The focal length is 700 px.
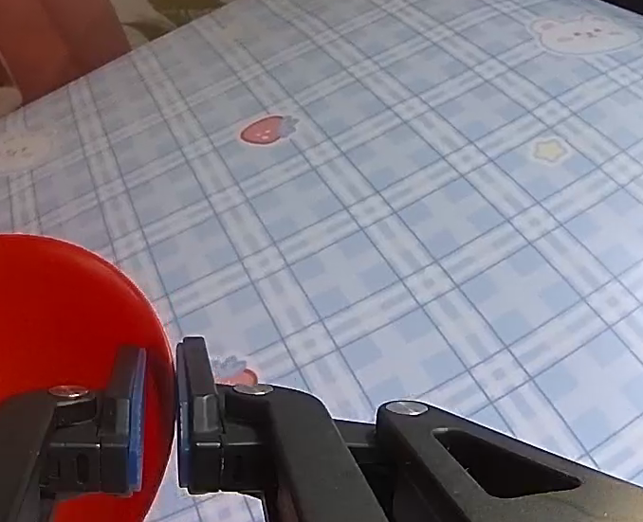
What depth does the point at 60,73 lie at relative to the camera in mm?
590

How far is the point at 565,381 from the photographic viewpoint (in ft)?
0.76

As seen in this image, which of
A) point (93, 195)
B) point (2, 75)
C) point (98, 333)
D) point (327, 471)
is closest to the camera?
point (327, 471)

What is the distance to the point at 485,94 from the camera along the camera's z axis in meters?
0.34

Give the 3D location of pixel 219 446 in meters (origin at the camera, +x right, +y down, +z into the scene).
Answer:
(-0.014, 0.026, 0.098)

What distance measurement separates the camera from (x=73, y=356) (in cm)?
17.8

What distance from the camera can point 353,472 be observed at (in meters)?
0.08

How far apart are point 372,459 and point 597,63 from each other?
0.31 metres

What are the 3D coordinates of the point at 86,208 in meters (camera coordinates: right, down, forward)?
(-0.122, -0.027, 0.359)

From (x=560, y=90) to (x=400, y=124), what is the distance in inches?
3.27

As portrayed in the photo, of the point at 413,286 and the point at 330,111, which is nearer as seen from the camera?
the point at 413,286

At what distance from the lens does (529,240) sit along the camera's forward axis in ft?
0.91

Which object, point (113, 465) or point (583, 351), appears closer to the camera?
point (113, 465)

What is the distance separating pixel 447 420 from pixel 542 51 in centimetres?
31.0

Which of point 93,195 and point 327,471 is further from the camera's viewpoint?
point 93,195

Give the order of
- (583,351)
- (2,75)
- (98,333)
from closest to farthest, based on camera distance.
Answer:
(98,333) < (583,351) < (2,75)

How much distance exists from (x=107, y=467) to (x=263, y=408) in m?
0.02

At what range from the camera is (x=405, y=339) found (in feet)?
0.85

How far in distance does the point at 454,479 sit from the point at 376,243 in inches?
8.68

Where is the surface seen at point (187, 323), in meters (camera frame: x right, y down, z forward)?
(-0.054, 0.026, 0.289)

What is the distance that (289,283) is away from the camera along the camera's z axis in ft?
0.96

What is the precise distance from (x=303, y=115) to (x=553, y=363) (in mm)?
195

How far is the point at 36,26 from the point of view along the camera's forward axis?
55.4 cm
